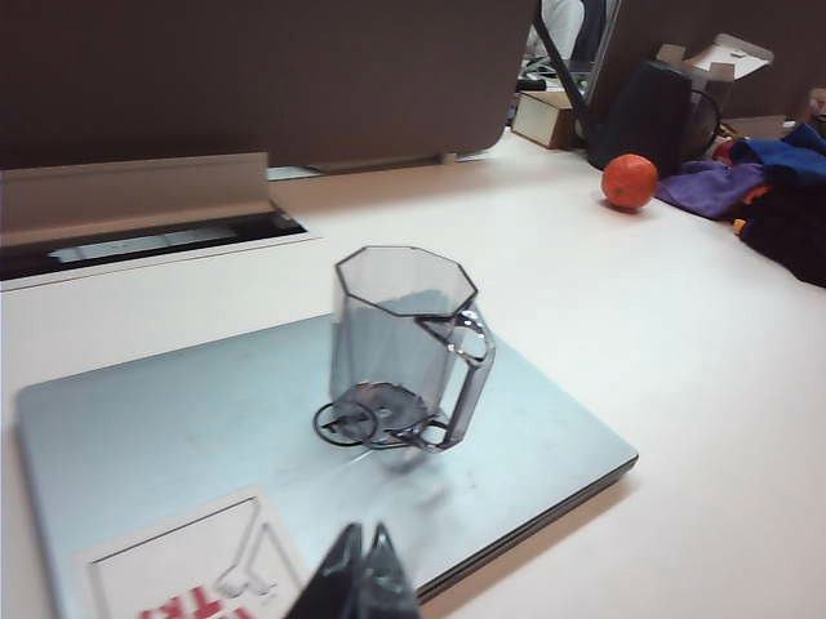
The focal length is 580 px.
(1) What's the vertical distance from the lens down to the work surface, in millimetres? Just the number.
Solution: 284
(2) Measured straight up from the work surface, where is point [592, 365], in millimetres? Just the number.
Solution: 0
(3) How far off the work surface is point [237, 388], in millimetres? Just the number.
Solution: 21
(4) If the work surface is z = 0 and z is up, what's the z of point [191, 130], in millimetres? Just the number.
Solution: 74
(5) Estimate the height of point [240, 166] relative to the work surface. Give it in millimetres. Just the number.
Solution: 43
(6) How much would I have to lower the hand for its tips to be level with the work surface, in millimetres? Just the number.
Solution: 201
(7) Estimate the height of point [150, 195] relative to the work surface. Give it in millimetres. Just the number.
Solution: 20
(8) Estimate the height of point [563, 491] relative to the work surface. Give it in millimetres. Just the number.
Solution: 20
